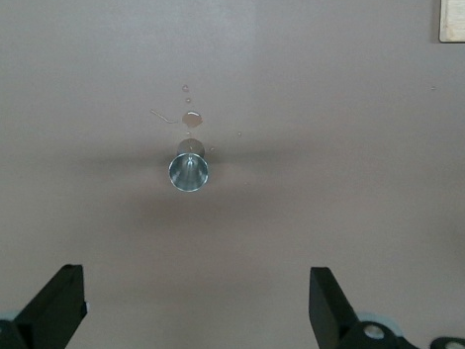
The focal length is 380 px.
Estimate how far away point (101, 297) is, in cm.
59.7
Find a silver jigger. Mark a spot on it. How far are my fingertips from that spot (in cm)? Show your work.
Where the fingertips would meet: pixel (199, 272), depth ≈ 16.4 cm
Silver jigger: pixel (187, 168), depth ≈ 48.1 cm
Ahead = object depth − fingertip depth = 48.1 − 16.4 = 31.7 cm
Right of the fingertips ≈ -3.4 cm
Down from the fingertips ≈ -1.1 cm
Distance = √(ahead² + right² + down²) = √(31.7² + (-3.4)² + (-1.1)²) = 31.9 cm
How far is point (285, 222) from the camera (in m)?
0.602
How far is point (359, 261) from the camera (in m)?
0.623
